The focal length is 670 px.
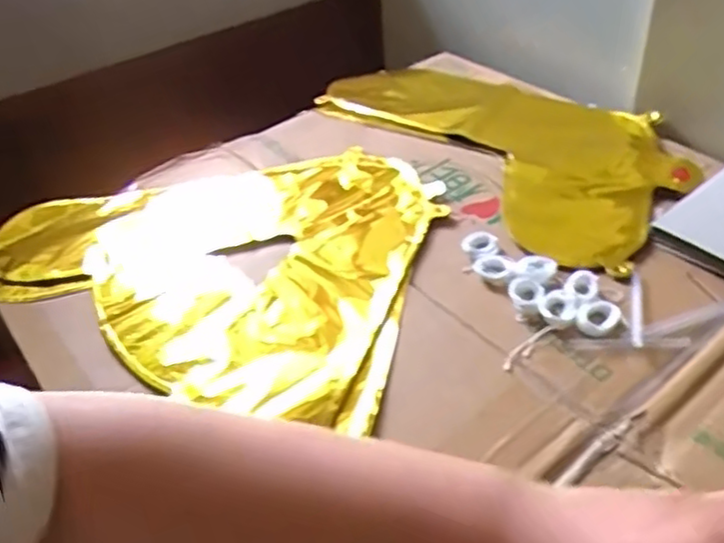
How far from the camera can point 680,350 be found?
1.458 ft

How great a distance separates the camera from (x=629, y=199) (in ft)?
1.881

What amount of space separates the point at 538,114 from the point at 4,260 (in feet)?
1.753

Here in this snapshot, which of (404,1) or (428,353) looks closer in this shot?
(428,353)

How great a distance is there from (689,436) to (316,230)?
317 millimetres

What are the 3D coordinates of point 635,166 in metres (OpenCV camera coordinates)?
(0.249, -0.095, 0.600)

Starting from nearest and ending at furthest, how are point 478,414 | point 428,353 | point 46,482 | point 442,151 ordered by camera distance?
point 46,482 < point 478,414 < point 428,353 < point 442,151

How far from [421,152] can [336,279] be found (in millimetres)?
211

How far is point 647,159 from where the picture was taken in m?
0.606

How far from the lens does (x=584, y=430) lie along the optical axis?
1.315 feet

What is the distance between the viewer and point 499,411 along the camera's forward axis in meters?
0.413

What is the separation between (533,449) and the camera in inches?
15.52

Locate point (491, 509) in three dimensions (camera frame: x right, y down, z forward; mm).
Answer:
(51, 94, 263)

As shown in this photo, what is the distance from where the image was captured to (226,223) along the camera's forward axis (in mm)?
566

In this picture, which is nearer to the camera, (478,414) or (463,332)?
(478,414)

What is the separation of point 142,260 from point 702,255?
1.471ft

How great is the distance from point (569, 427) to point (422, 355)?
10.6 centimetres

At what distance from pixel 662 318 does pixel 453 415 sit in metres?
0.172

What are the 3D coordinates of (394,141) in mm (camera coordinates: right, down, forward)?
(34, -132, 674)

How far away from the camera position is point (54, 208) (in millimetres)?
617

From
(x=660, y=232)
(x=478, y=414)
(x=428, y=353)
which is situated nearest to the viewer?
(x=478, y=414)

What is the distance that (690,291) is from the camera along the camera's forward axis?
48.7 cm

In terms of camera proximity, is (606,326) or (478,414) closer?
(478,414)
